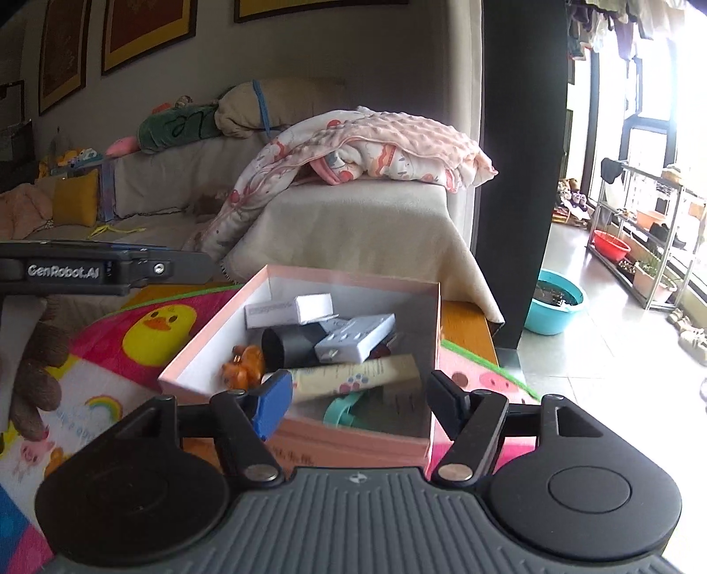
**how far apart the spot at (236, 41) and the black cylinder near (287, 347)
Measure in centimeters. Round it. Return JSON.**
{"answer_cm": 137}

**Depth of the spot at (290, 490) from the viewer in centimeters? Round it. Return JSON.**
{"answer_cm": 5}

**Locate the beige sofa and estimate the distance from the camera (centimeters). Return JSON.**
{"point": [363, 230], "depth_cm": 42}

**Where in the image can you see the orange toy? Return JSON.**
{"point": [243, 371]}

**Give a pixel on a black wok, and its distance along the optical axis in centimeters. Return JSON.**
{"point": null, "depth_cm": null}

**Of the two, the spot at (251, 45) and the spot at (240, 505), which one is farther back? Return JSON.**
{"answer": "spot at (251, 45)"}

